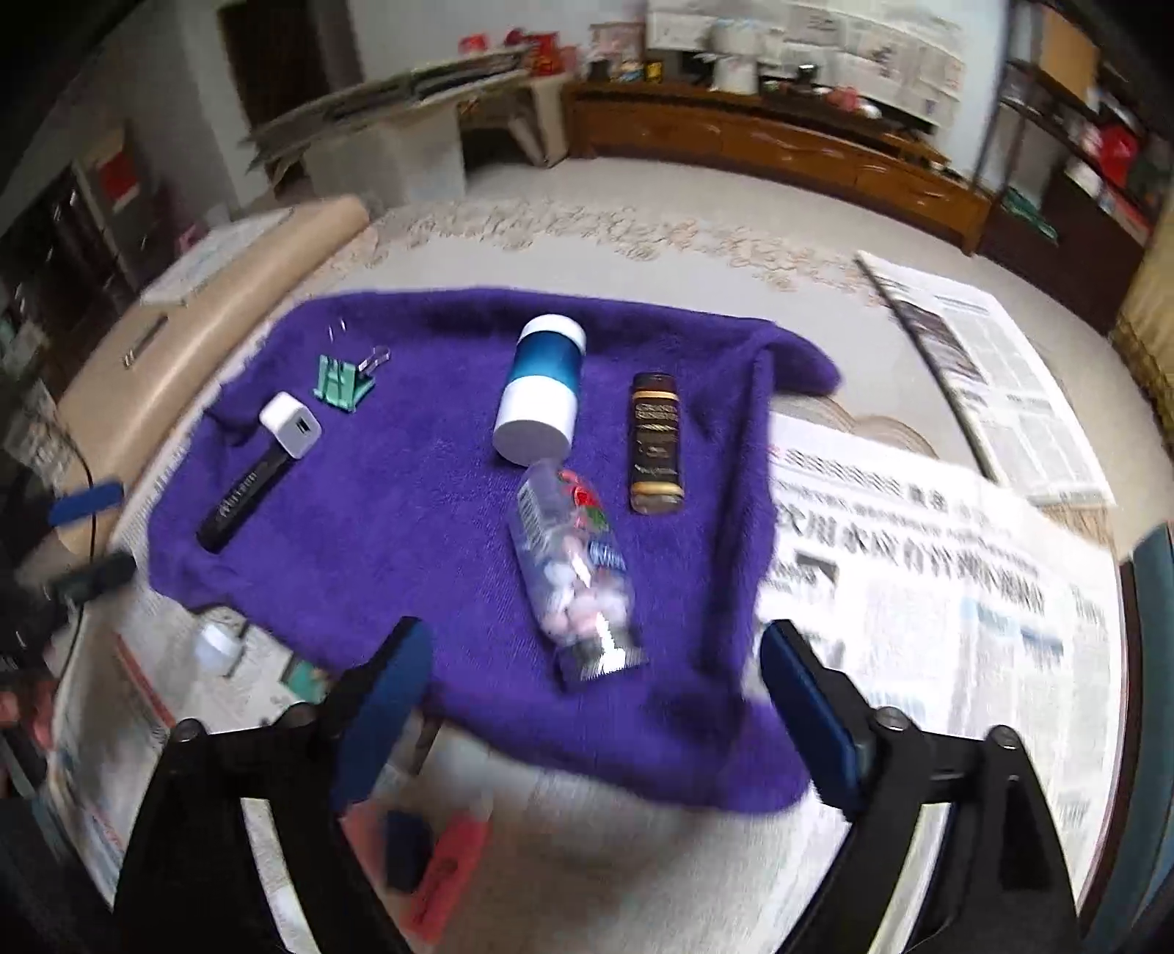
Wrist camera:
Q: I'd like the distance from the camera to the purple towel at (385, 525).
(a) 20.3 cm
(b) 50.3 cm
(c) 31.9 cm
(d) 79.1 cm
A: (a)
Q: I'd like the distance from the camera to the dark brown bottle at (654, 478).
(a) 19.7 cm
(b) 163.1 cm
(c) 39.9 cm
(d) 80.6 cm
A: (a)
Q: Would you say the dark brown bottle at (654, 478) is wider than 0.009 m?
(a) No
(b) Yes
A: (b)
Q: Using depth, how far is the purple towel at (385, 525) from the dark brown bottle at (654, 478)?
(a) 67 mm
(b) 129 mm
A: (b)
